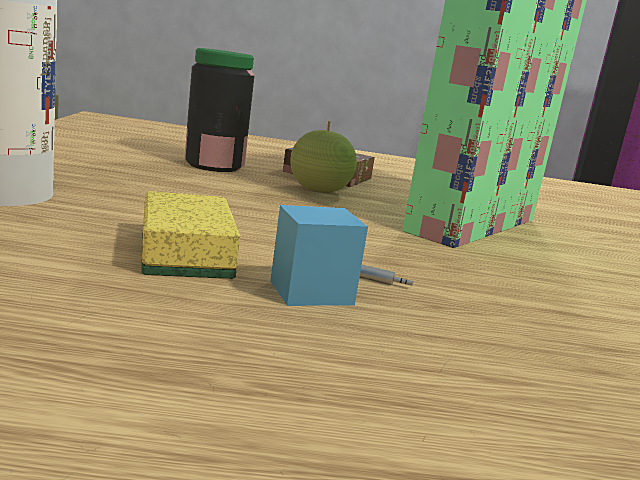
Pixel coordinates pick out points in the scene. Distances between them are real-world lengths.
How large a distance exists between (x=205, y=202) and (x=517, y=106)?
0.969ft

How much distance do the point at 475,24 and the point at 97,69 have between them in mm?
3722

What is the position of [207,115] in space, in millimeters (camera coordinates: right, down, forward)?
(-120, -132, 701)

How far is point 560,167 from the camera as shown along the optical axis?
3516mm

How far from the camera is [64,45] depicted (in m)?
3.862

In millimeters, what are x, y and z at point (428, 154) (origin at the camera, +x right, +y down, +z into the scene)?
(94, -74, 569)

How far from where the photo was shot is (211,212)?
45.5cm

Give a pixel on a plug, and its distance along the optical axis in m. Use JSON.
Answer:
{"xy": [381, 276], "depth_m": 0.456}

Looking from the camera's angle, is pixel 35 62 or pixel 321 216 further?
pixel 35 62

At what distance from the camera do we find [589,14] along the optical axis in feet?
10.812

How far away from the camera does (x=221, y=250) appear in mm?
419

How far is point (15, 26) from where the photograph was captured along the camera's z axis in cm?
47.0

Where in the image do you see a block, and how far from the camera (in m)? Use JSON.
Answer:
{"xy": [318, 256], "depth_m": 0.395}

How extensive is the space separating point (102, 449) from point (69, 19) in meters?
4.055

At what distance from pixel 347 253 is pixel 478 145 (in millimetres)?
204

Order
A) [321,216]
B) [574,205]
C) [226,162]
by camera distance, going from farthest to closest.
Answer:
[574,205]
[226,162]
[321,216]

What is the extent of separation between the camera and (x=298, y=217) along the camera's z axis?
39.6 centimetres

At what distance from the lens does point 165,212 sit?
1.443 feet

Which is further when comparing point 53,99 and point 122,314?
point 53,99
